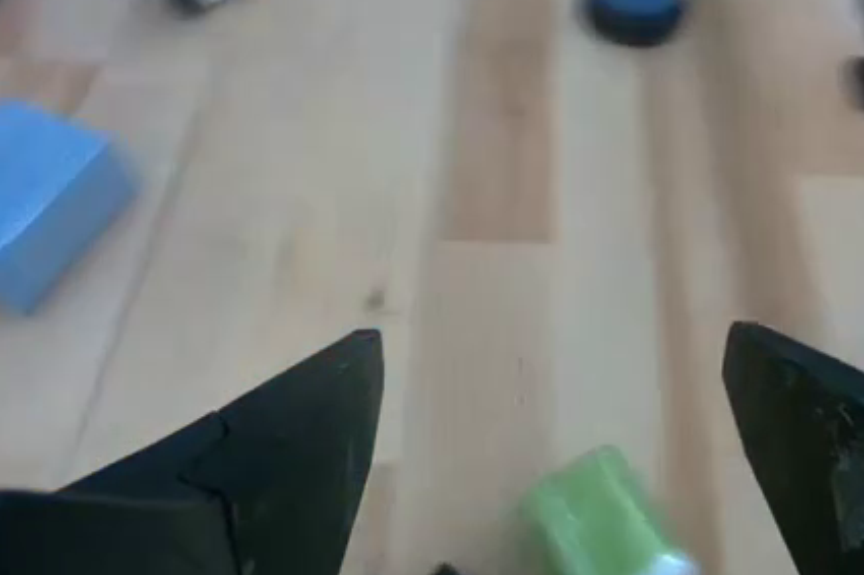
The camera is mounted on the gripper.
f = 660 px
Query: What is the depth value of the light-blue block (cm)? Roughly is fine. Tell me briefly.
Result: Roughly 19 cm from the viewpoint.
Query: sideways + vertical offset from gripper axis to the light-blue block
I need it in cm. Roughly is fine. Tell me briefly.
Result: Correction is 15 cm left and 0 cm up.
